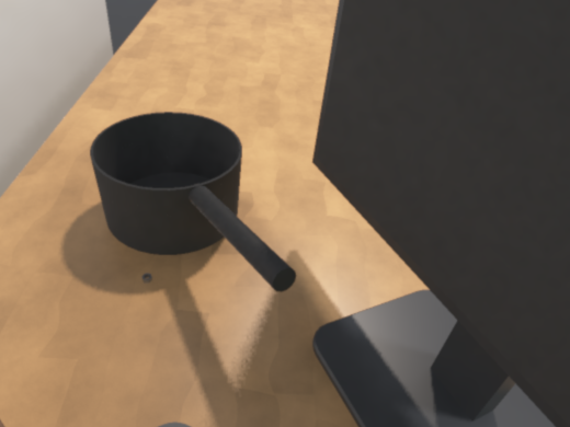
Compute the depth of the pot at (173, 211) in camera coordinates. (Unit: centimeters) Return JSON.
Answer: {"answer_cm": 46.8}
Depth to the spot at (342, 384), please. (Unit: centimeters) Return JSON.
Answer: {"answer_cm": 39.5}
How do the spot at (209, 136) and the spot at (61, 367) compare, which is closer to the camera? Return JSON.
Answer: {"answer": "spot at (61, 367)"}
